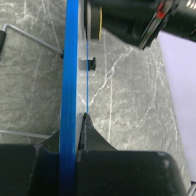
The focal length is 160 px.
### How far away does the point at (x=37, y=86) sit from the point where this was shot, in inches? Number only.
9.6

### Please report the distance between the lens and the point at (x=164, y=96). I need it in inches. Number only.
23.9

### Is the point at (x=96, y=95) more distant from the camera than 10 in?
Yes.

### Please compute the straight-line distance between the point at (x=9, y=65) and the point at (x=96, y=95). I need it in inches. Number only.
6.8

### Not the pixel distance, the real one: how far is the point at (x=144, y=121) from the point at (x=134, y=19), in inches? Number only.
12.7

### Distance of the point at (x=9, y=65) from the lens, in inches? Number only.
8.6

